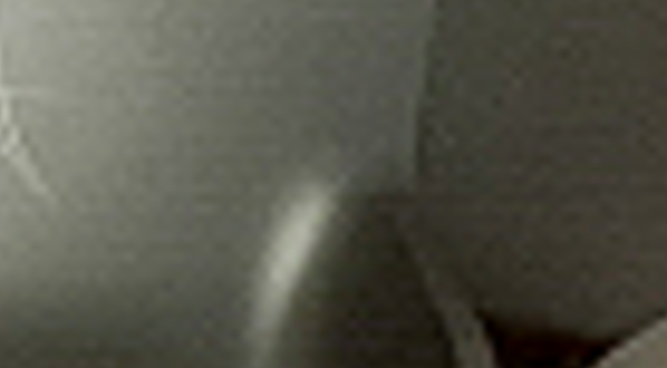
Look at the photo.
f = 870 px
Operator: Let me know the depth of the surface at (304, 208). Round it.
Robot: about 23 cm
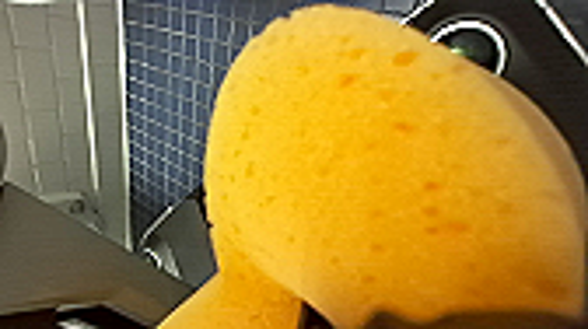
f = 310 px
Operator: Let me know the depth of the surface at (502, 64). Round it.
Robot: about 20 cm
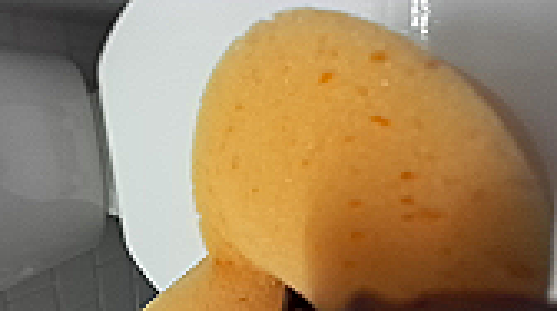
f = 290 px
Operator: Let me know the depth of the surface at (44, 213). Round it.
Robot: about 40 cm
